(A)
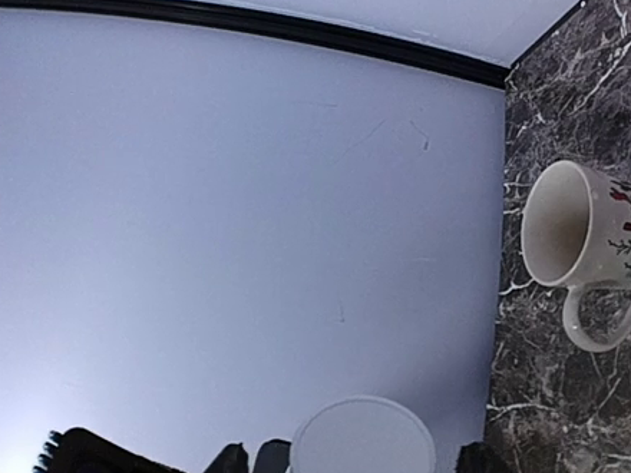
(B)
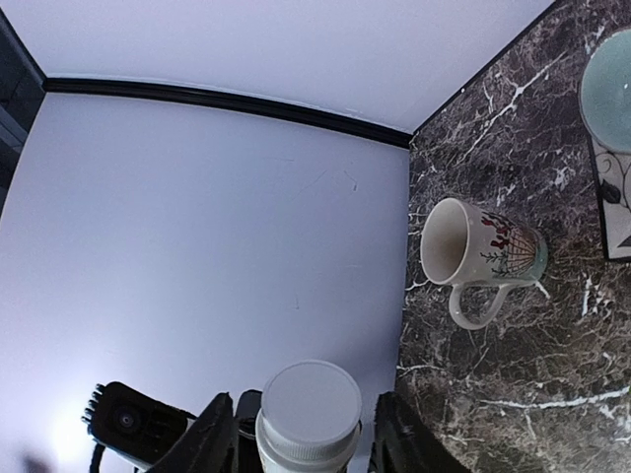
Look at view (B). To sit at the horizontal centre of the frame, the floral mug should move left.
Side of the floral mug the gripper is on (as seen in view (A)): left
